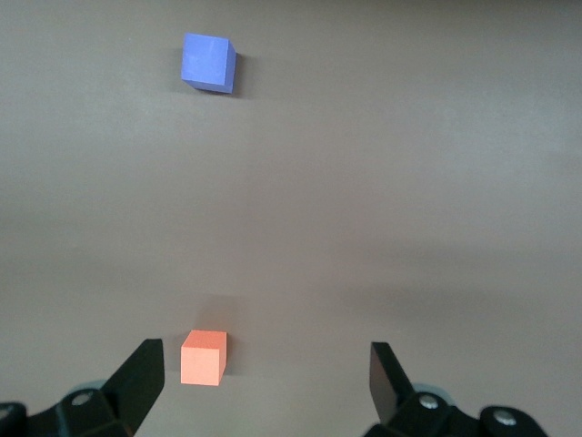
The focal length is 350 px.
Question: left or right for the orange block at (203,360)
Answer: Left.

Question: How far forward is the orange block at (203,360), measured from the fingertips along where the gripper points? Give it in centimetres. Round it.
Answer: Approx. 36 cm.

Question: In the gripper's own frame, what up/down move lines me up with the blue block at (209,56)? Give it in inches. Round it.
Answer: 10 in up.

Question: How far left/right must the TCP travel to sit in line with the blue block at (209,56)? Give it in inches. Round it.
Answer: 4 in to the left.

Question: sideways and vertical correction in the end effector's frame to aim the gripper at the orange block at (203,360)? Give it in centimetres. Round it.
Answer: 13 cm to the left, then 20 cm down.

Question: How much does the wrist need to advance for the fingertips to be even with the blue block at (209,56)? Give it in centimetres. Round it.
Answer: Approx. 34 cm.

